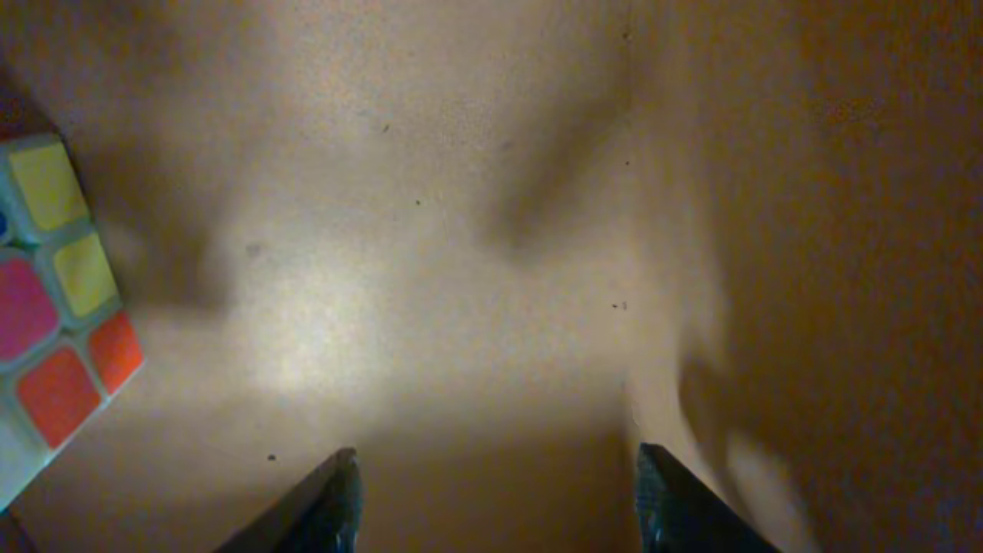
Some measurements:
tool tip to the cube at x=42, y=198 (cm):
9.9
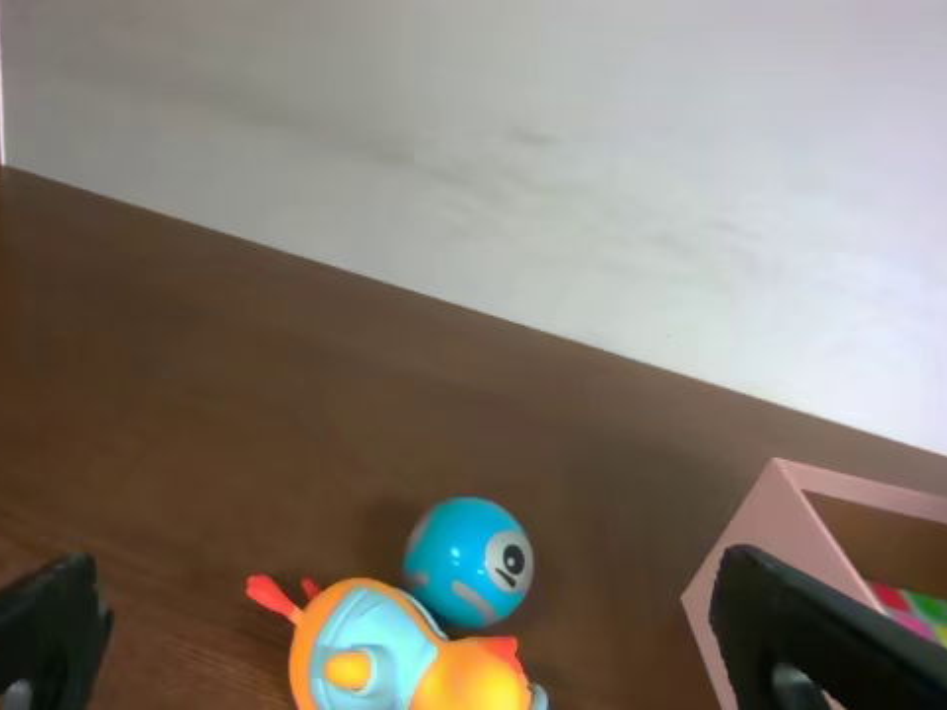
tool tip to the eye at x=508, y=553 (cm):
19.4
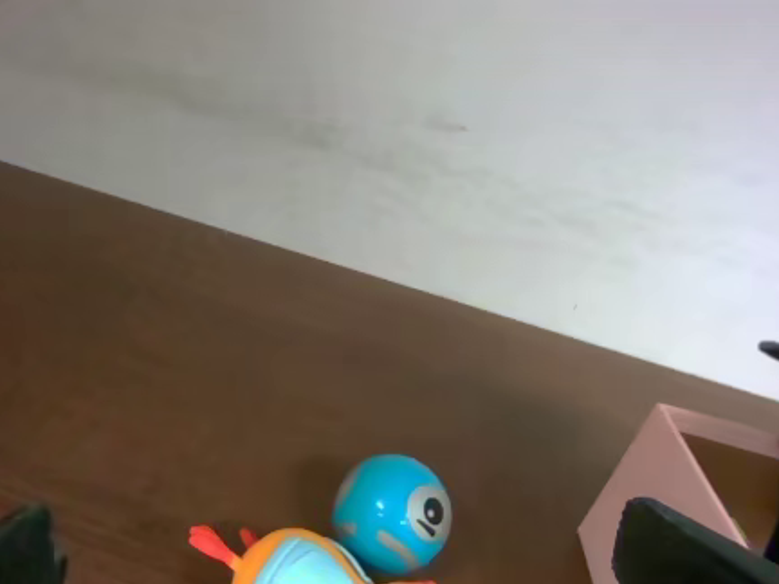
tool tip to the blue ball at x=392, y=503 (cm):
18.4
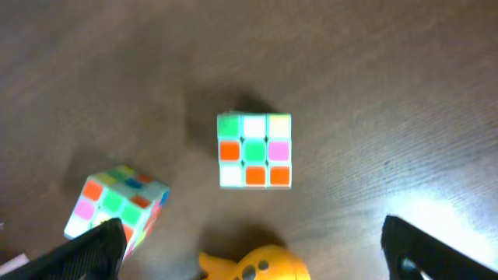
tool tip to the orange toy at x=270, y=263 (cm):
13.7
